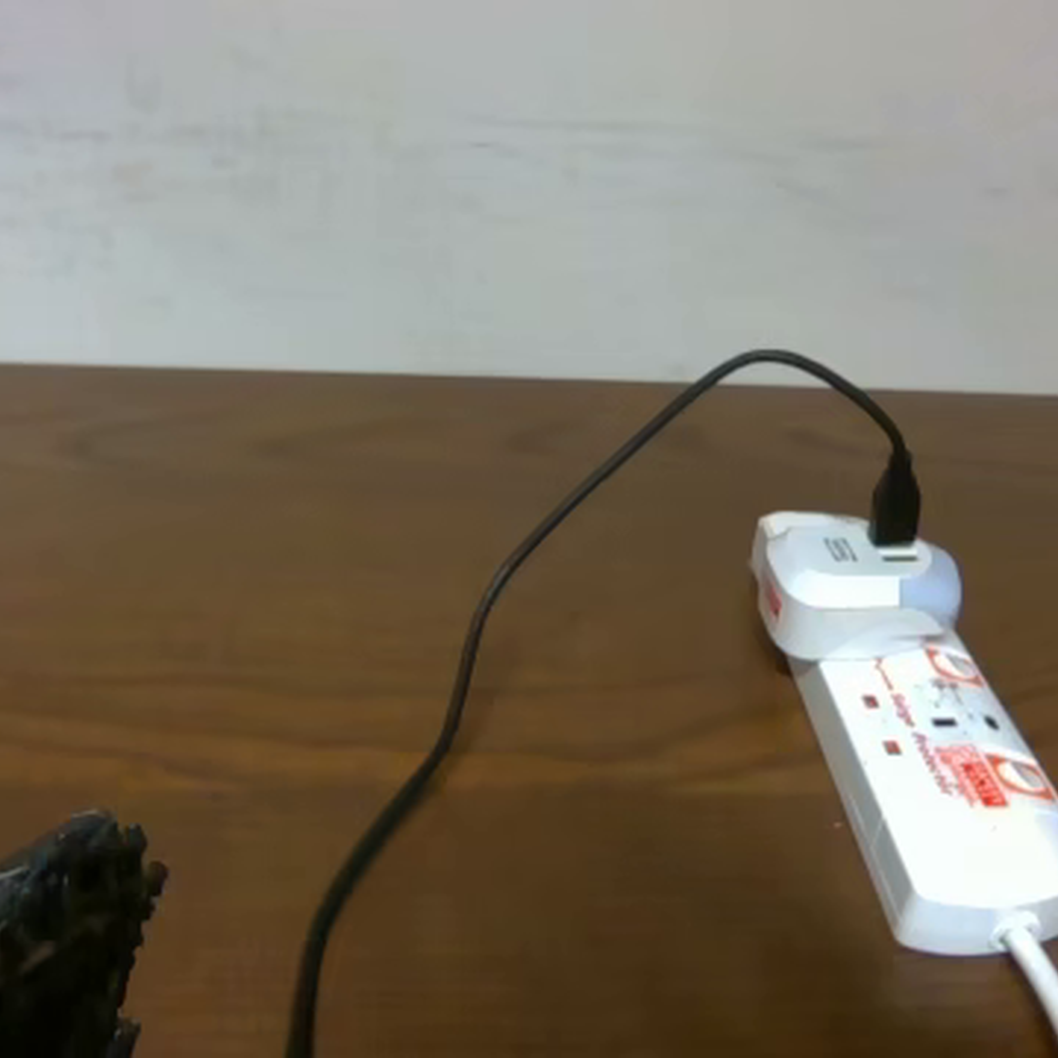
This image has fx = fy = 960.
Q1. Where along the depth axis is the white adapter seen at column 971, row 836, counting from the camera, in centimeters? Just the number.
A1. 27.7

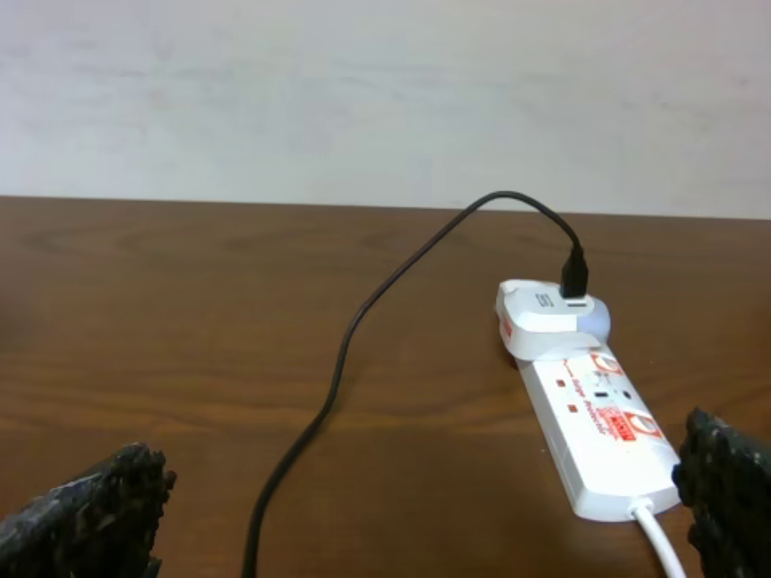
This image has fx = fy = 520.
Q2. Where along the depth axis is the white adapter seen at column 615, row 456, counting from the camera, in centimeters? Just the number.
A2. 27.7

